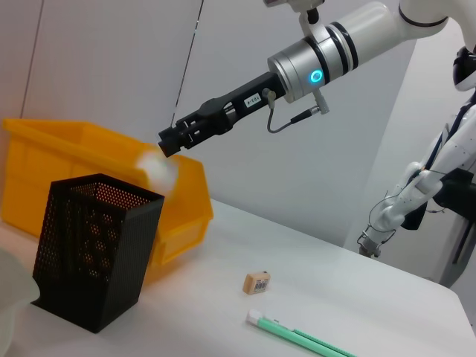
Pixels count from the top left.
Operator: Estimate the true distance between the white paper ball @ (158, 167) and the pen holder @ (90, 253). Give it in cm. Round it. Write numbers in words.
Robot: Twenty centimetres
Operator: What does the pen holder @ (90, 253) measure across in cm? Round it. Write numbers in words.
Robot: Ten centimetres
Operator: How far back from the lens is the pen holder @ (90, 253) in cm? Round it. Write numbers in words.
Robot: Thirty-seven centimetres
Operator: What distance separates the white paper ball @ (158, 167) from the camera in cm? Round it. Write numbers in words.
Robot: Fifty-five centimetres
